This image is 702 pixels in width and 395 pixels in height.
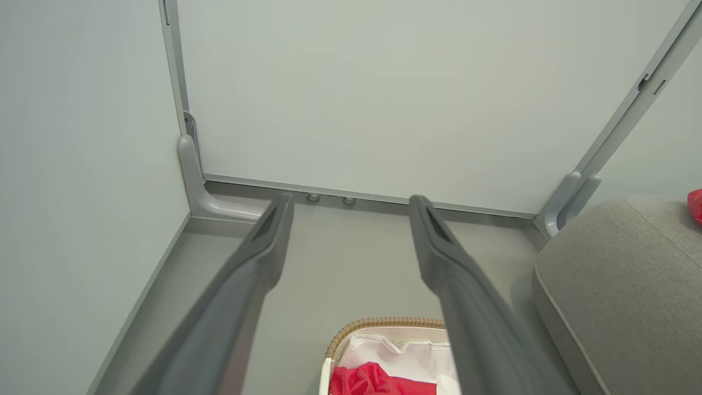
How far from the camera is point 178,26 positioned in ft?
1.600

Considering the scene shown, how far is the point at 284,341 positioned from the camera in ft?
1.696

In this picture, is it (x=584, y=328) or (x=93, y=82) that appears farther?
(x=584, y=328)

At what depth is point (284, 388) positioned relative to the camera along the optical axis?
18.20 inches

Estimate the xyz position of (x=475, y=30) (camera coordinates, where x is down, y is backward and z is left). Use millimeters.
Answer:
(-318, -532, -237)

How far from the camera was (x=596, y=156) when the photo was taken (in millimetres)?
737

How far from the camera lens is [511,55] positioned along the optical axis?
1.858ft

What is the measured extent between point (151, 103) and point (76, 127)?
14.4 centimetres

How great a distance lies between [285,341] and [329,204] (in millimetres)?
400

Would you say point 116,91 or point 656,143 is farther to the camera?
point 656,143

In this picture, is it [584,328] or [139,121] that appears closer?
[139,121]

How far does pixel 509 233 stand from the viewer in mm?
885

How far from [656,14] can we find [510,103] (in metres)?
0.314

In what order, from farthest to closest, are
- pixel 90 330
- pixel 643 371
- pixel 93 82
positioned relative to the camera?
pixel 643 371, pixel 90 330, pixel 93 82

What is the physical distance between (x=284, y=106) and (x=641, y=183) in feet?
3.286

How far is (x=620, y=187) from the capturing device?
2.636 feet

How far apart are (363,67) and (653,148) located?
79.5 cm

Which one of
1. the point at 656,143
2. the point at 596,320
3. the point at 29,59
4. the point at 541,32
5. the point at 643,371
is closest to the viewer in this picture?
the point at 29,59

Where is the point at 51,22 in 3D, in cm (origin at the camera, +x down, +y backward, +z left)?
(-15.1, -21.8, 25.8)

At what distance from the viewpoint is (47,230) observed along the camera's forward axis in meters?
0.252

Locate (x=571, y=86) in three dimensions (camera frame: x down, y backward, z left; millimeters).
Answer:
(-244, -614, -484)

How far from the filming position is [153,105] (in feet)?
1.317
